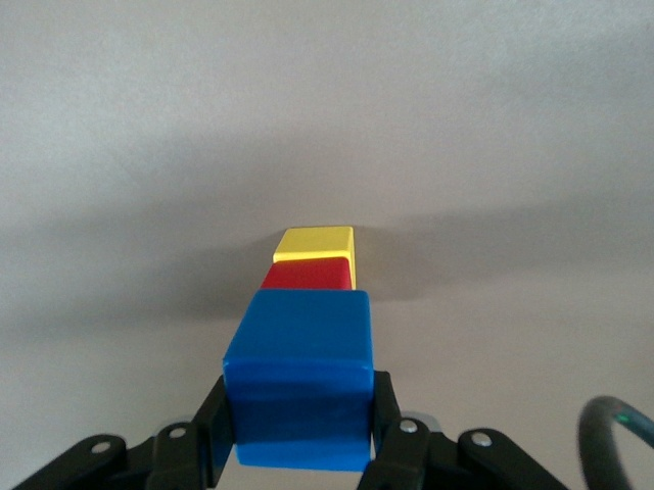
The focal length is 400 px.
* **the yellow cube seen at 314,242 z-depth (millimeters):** 264
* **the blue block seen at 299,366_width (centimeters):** 5.0
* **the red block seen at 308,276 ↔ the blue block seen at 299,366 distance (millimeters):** 101
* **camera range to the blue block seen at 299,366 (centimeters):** 12.9
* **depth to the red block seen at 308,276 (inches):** 9.0
